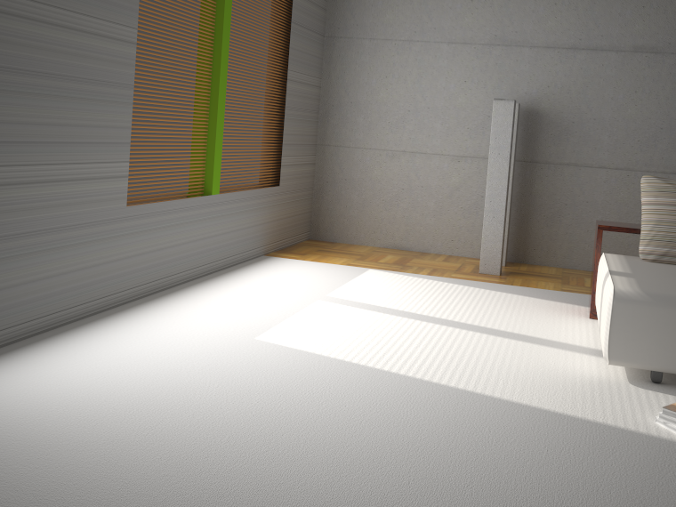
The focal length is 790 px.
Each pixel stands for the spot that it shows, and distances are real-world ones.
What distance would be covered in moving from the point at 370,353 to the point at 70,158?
6.81 feet

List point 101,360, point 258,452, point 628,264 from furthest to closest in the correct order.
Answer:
1. point 628,264
2. point 101,360
3. point 258,452

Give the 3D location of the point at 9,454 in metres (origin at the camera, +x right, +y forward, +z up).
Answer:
(-1.20, 3.05, -0.73)

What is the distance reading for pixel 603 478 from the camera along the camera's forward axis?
3.14 metres

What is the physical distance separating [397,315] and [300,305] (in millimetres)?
700

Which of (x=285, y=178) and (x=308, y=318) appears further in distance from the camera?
(x=285, y=178)

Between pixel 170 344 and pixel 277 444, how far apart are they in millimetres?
1484

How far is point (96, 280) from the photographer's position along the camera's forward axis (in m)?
5.06

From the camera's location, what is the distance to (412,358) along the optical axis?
15.1 ft

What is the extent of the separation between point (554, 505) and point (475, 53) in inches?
244

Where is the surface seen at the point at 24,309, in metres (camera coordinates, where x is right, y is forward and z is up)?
(-1.71, 4.44, -0.29)

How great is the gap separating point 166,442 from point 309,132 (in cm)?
577

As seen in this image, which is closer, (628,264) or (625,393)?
(625,393)

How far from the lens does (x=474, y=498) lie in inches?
114

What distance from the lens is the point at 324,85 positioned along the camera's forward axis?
8766mm

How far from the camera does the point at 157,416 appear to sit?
3496 millimetres

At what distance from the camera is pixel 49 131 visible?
14.4ft

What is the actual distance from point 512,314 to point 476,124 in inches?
120

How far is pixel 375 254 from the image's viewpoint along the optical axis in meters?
8.28

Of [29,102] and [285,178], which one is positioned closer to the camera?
[29,102]

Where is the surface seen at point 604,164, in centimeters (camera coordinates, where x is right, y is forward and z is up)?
(277, 801, 91)

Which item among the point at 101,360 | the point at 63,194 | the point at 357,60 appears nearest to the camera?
the point at 101,360

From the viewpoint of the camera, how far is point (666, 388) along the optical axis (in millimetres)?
4346
